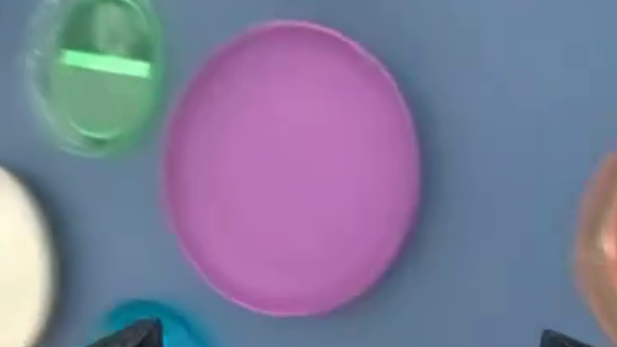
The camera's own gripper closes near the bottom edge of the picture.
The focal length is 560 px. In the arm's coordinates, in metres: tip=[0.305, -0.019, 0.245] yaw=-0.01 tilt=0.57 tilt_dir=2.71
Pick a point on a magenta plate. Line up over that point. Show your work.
Magenta plate: at (293, 157)
Where the gripper would land: (522, 226)
Offset right in the image: about -0.150 m
Offset up in the image: about 0.040 m
Image right, in the arm's axes = (cos(yaw), sin(yaw)) = (cos(-0.01), sin(-0.01)) = (1.000, -0.010)
Image up, in the arm's axes = (-sin(yaw), cos(yaw)) = (0.010, 1.000)
Move = offset right * image right + offset up * image up = -0.150 * (1.000, -0.010) + 0.040 * (0.010, 1.000) = (-0.150, 0.042) m
Target = tip + move = (0.305, -0.019) + (-0.150, 0.042) = (0.155, 0.023) m
Distance to move = sqrt((-0.150)^2 + 0.042^2) = 0.156 m
Lined up to begin with (within 0.02 m)? 0.156 >= 0.02, so no
